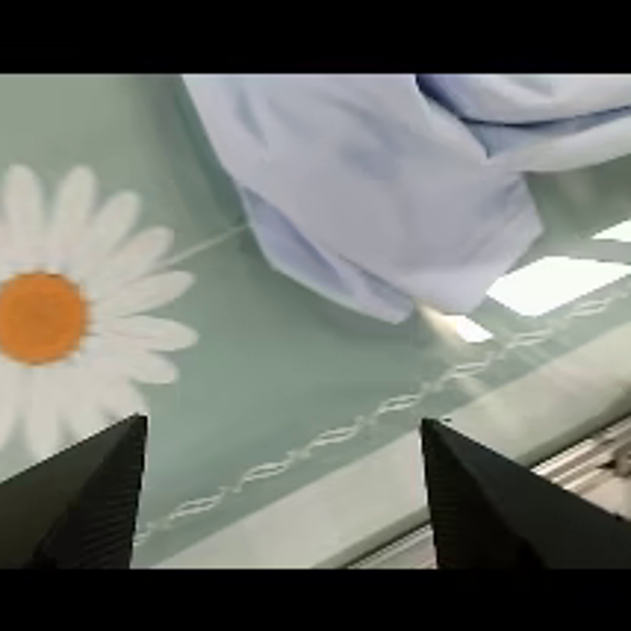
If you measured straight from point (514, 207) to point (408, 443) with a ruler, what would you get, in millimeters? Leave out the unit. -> 124
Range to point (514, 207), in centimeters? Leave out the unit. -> 32.6
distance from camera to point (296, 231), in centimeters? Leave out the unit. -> 29.6
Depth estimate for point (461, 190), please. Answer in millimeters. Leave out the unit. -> 315
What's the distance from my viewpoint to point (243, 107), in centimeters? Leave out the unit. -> 27.4
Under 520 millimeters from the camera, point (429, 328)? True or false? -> True.
